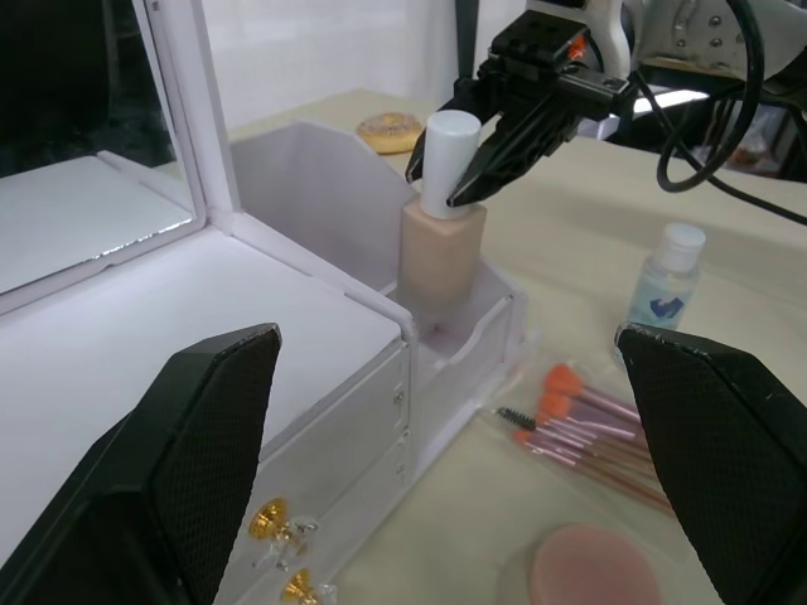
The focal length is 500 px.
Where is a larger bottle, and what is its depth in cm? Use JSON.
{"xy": [441, 236], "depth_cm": 24.8}
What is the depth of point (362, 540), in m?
0.236
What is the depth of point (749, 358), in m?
0.073
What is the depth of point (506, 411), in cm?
30.4
